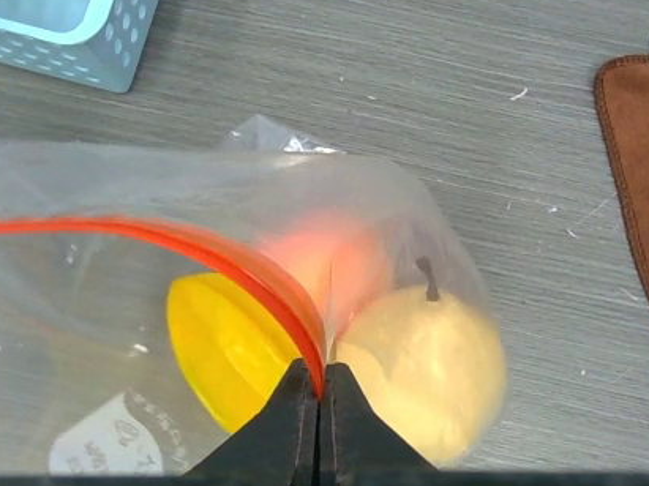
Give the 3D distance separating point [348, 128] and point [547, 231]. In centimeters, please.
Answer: Estimated: 13.3 centimeters.
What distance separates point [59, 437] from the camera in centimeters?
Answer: Estimated at 35.2 centimeters.
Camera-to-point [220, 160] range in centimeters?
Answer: Roughly 37.6 centimeters.
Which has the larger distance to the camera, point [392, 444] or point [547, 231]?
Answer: Farther: point [547, 231]
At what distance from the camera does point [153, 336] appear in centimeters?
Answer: About 36.2 centimeters.
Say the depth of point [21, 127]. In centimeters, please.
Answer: It's 38.4 centimeters away.
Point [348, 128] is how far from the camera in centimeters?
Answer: The camera is 38.0 centimeters from point [348, 128].
